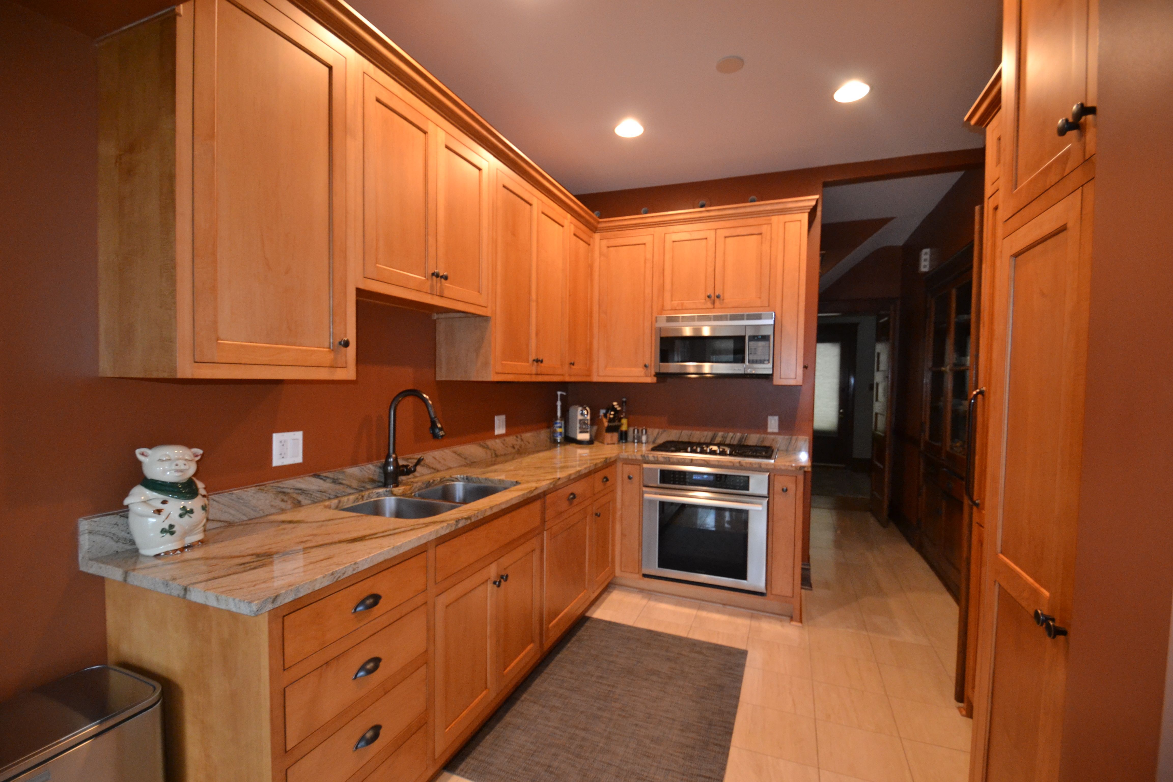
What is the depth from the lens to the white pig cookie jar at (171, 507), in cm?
123.8
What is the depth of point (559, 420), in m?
3.551
